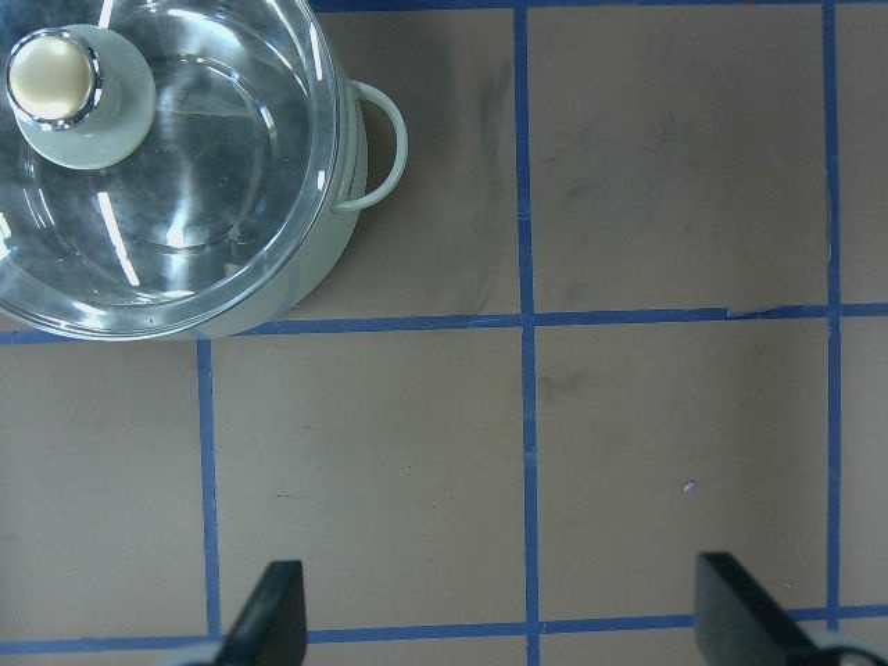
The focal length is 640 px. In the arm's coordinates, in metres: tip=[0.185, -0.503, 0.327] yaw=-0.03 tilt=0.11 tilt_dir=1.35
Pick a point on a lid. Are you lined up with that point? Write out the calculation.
Lid: pixel (164, 186)
Where the gripper would land: (456, 415)
Gap right in the picture ≈ -0.173 m
Gap up in the picture ≈ 0.150 m
Picture right, in the arm's axes = (cos(yaw), sin(yaw)) = (cos(-0.03), sin(-0.03)) = (1.000, -0.030)
Picture up, in the arm's axes = (-sin(yaw), cos(yaw)) = (0.030, 1.000)
Move = gap right · picture right + gap up · picture up = -0.173 · (1.000, -0.030) + 0.150 · (0.030, 1.000) = (-0.168, 0.155) m
Goal = tip + move = (0.185, -0.503) + (-0.168, 0.155) = (0.017, -0.348) m
Length of the move = √((-0.168)² + 0.155²) = 0.229 m
Lined up (within 0.02 m)? 0.229 ≥ 0.02, so no
